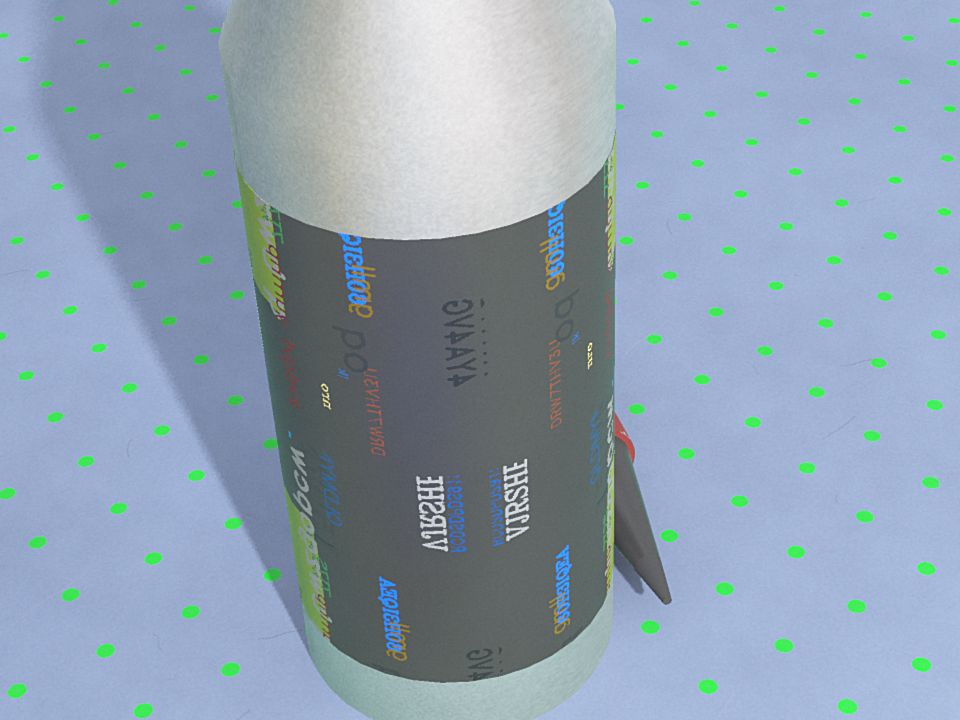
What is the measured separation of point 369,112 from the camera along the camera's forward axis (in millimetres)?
254

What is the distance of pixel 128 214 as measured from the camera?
1.570 feet

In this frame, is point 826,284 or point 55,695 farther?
point 826,284

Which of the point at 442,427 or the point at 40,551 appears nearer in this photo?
the point at 442,427

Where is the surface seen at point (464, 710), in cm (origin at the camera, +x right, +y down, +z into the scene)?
(-0.3, 6.5, 33.1)

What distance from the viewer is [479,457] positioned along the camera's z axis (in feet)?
0.962

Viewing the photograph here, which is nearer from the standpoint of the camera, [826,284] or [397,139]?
[397,139]

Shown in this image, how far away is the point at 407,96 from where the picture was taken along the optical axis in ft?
0.829

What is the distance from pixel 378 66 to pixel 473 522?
0.086 m

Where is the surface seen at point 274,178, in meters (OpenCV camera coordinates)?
(-0.031, -0.027, 0.269)

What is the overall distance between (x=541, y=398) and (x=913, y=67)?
0.274 meters

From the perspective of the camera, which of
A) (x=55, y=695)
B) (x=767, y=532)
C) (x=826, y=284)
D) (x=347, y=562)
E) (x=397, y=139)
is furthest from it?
(x=826, y=284)

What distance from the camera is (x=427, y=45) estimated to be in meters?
0.251

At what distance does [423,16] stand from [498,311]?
49 millimetres

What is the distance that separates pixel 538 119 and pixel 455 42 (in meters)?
0.017

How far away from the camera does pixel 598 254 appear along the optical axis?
28.7 centimetres

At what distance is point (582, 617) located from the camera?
332 millimetres

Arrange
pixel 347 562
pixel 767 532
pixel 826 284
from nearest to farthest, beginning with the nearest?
pixel 347 562 < pixel 767 532 < pixel 826 284

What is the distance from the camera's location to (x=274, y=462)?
1.306 ft

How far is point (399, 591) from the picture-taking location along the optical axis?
1.027 feet

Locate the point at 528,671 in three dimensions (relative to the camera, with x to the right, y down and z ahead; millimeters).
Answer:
(9, 57, 329)

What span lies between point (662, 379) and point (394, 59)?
17.9 cm

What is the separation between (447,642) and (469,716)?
0.021 metres
